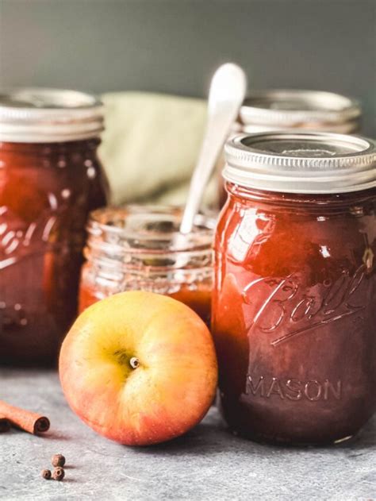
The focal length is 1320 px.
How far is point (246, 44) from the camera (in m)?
0.89
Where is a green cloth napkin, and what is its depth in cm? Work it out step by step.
Location: (151, 146)
Opposite edges: (147, 93), (157, 202)
Size in pixels = sqrt((157 - 147)^2 + (202 - 93)^2) = 109 px
Actual size ≈ 7.2 cm
Distance from the camera = focal length * actual size / size in pixels = 1320 * 7.2 / 109 = 87.2 cm
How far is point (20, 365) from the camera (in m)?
0.76
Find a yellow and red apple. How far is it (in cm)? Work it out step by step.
Location: (139, 368)
Opposite edges: (63, 347), (215, 388)
Size in pixels = sqrt((215 - 63)^2 + (388 - 347)^2) = 157 px
Actual size ≈ 7.6 cm
Distance from the camera = focal length * actual size / size in pixels = 1320 * 7.6 / 157 = 63.9 cm
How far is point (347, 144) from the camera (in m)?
0.67
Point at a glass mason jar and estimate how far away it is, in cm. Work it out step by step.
Location: (293, 115)
Opposite edges: (231, 132), (356, 101)
Size in pixels = sqrt((356 - 231)^2 + (132 - 101)^2) = 129 px
Actual size ≈ 7.3 cm
Distance from the camera = focal length * actual size / size in pixels = 1320 * 7.3 / 129 = 74.7 cm
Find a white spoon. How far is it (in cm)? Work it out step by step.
Location: (215, 132)
Opposite edges: (185, 233), (235, 64)
Size in pixels = sqrt((235 - 185)^2 + (233 - 64)^2) = 176 px
Actual size ≈ 9.6 cm
Distance from the camera = focal length * actual size / size in pixels = 1320 * 9.6 / 176 = 72.0 cm
